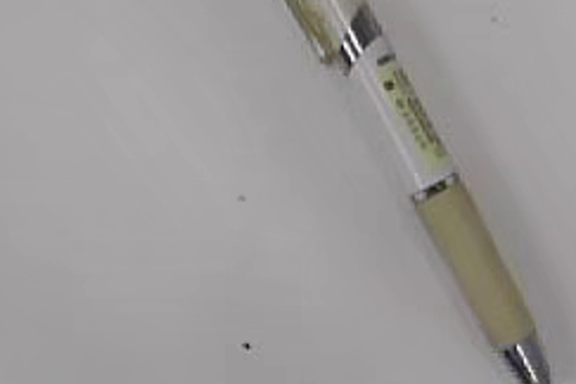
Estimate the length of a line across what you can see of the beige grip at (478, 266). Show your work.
Physical span ≈ 3.7 cm
Edges: (438, 192), (519, 342)
Span in pixels = √((519 - 438)² + (342 - 192)²) = 170 px
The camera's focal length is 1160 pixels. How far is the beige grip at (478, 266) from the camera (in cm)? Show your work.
Distance from the camera = focal length · physical span / span in pixels = 1160 · 3.7 / 170 = 25.2 cm
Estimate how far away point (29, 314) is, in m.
0.263
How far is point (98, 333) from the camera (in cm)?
26.3
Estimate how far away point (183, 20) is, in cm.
25.7
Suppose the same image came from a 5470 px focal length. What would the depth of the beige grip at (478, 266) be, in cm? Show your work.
Distance from the camera = focal length · physical span / span in pixels = 5470 · 3.7 / 170 = 119.1 cm
